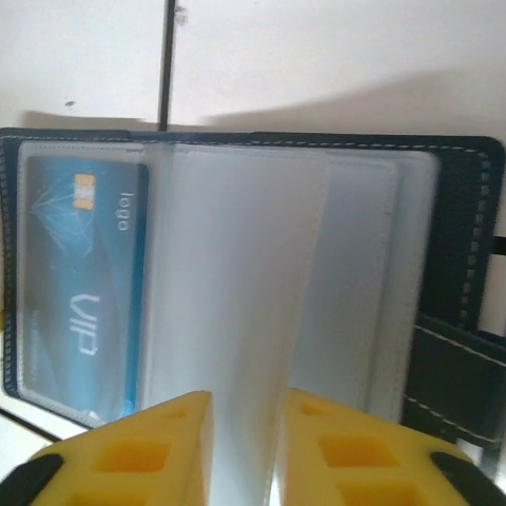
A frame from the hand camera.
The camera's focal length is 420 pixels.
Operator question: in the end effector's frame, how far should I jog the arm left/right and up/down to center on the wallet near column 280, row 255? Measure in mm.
9 millimetres to the right / 26 millimetres up
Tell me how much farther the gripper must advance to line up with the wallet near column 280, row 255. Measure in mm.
around 26 millimetres
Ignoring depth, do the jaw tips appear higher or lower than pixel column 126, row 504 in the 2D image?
higher
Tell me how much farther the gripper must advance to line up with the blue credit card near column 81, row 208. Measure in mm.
around 59 millimetres
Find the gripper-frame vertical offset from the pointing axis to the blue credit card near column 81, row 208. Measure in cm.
2.7 centimetres up
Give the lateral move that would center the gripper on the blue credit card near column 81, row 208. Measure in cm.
5.2 centimetres to the left
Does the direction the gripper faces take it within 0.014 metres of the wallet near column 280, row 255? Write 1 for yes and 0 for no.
0
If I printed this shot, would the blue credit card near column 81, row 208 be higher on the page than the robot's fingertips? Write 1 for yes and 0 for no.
1
